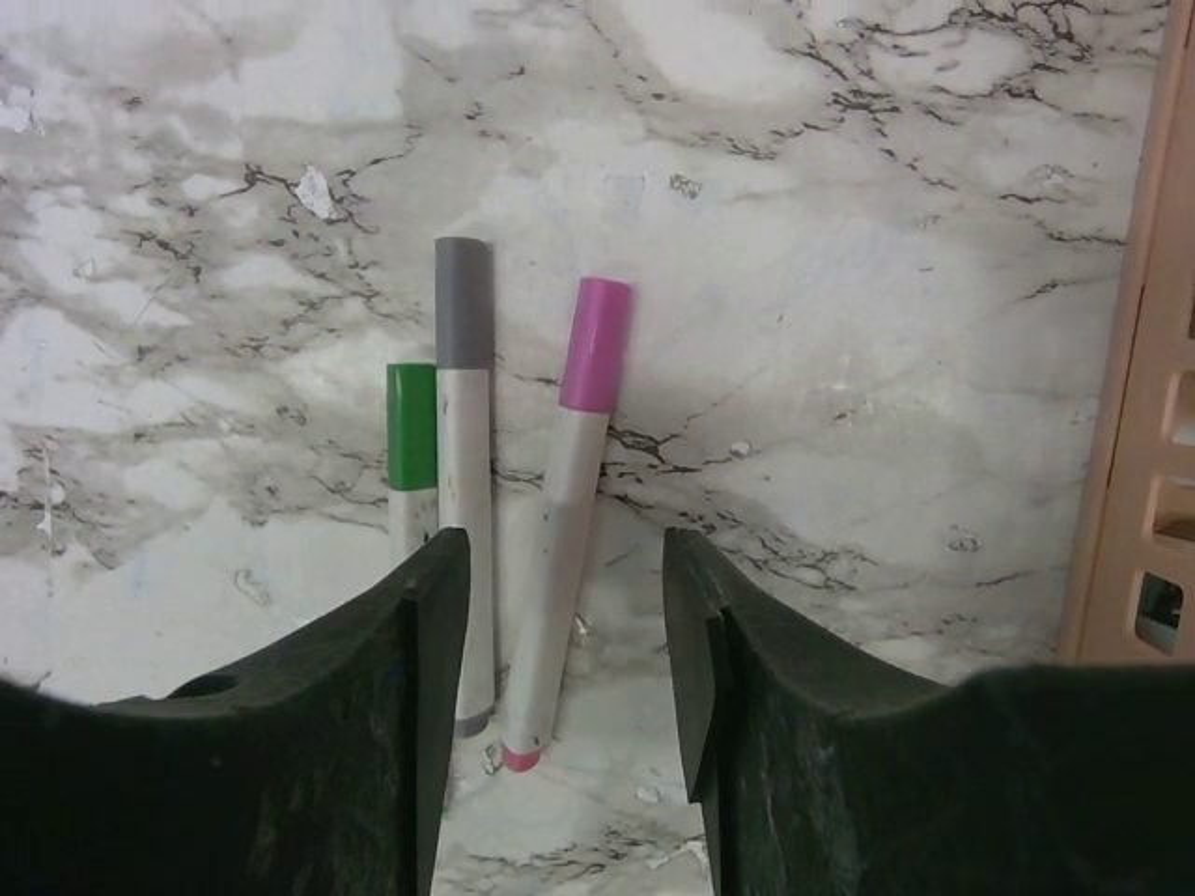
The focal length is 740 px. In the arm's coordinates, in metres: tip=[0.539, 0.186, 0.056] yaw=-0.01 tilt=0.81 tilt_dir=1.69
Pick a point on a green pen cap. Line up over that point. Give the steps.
Green pen cap: pixel (407, 381)
Going straight down, the gripper lands at: (586, 517)
Offset right in the image ~ -0.041 m
Offset up in the image ~ 0.034 m
Image right, in the arm's axes = (cos(yaw), sin(yaw)) = (cos(-0.01), sin(-0.01)) = (1.000, -0.010)
Image up, in the arm's axes = (-sin(yaw), cos(yaw)) = (0.010, 1.000)
Move = offset right * image right + offset up * image up = -0.041 * (1.000, -0.010) + 0.034 * (0.010, 1.000) = (-0.041, 0.034) m
Target = tip + move = (0.539, 0.186) + (-0.041, 0.034) = (0.498, 0.220) m
Distance to move = sqrt((-0.041)**2 + 0.034**2) = 0.053 m
Already lined up (within 0.02 m)? 0.053 >= 0.02, so no
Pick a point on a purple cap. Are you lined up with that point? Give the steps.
Purple cap: pixel (604, 299)
Going straight down, the gripper lands at: (586, 517)
Offset right in the image ~ 0.005 m
Offset up in the image ~ 0.051 m
Image right, in the arm's axes = (cos(yaw), sin(yaw)) = (cos(-0.01), sin(-0.01)) = (1.000, -0.010)
Image up, in the arm's axes = (-sin(yaw), cos(yaw)) = (0.010, 1.000)
Move = offset right * image right + offset up * image up = 0.005 * (1.000, -0.010) + 0.051 * (0.010, 1.000) = (0.006, 0.051) m
Target = tip + move = (0.539, 0.186) + (0.006, 0.051) = (0.545, 0.237) m
Distance to move = sqrt(0.006**2 + 0.051**2) = 0.051 m
Lined up (within 0.02 m)? 0.051 >= 0.02, so no
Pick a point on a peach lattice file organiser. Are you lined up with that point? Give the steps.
Peach lattice file organiser: pixel (1130, 587)
Going straight down, the gripper lands at: (586, 517)
Offset right in the image ~ 0.118 m
Offset up in the image ~ -0.011 m
Image right, in the arm's axes = (cos(yaw), sin(yaw)) = (cos(-0.01), sin(-0.01)) = (1.000, -0.010)
Image up, in the arm's axes = (-sin(yaw), cos(yaw)) = (0.010, 1.000)
Move = offset right * image right + offset up * image up = 0.118 * (1.000, -0.010) + (-0.011) * (0.010, 1.000) = (0.118, -0.012) m
Target = tip + move = (0.539, 0.186) + (0.118, -0.012) = (0.657, 0.174) m
Distance to move = sqrt(0.118**2 + (-0.012)**2) = 0.119 m
Lined up (within 0.02 m)? 0.119 >= 0.02, so no
